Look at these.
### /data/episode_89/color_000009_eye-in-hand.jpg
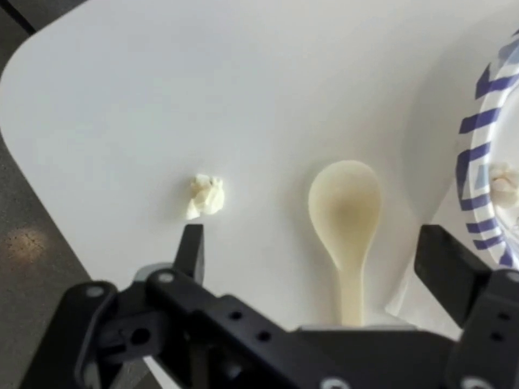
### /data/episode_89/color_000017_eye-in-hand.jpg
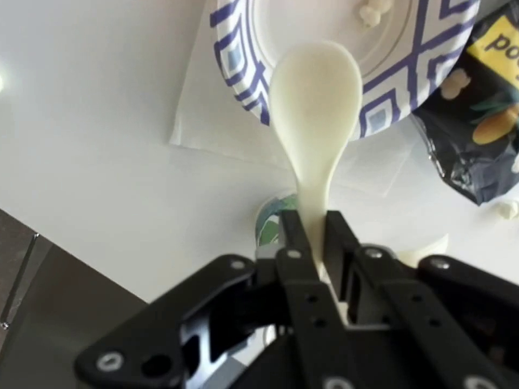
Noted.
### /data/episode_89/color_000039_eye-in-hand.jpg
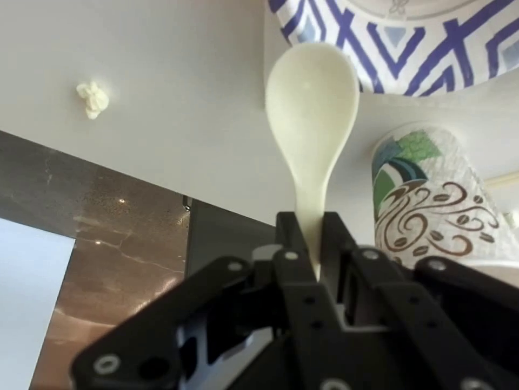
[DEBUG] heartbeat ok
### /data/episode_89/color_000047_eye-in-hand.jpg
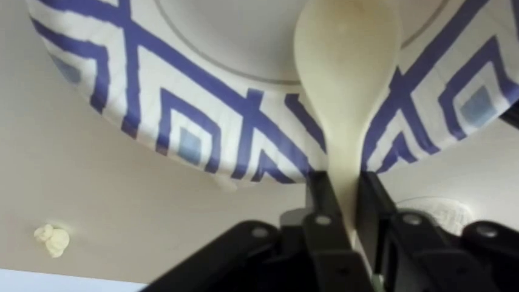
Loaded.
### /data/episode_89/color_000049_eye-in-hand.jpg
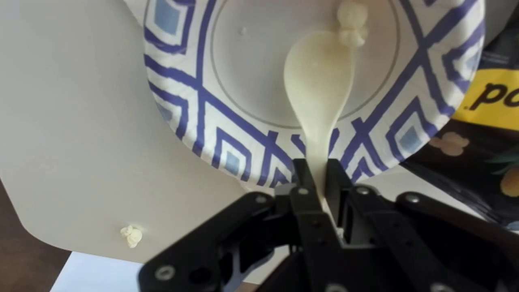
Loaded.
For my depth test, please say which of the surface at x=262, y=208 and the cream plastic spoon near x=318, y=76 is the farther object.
cream plastic spoon near x=318, y=76

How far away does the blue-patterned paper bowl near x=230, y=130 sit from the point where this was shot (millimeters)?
181

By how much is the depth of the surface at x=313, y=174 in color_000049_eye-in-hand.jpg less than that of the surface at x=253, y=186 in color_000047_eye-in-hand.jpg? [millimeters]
91

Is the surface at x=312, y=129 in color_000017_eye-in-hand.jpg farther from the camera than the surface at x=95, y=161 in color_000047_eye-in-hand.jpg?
no

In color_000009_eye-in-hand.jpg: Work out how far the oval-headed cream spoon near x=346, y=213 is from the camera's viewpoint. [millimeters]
210

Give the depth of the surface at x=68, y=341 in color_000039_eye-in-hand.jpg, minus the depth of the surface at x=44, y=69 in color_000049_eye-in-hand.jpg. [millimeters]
2205

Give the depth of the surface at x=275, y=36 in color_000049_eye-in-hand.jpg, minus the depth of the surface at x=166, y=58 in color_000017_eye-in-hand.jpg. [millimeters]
-87

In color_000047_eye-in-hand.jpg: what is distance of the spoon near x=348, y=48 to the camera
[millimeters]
163

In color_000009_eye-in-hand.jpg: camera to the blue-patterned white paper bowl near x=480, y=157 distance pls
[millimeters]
172

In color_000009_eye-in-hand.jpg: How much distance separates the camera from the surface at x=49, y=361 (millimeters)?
81

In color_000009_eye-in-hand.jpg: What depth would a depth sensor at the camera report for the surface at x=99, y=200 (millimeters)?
202

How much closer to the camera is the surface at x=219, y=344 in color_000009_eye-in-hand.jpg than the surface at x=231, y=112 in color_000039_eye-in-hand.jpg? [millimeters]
189

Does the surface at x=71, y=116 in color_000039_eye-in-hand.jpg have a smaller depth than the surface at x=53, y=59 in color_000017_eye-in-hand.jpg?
no

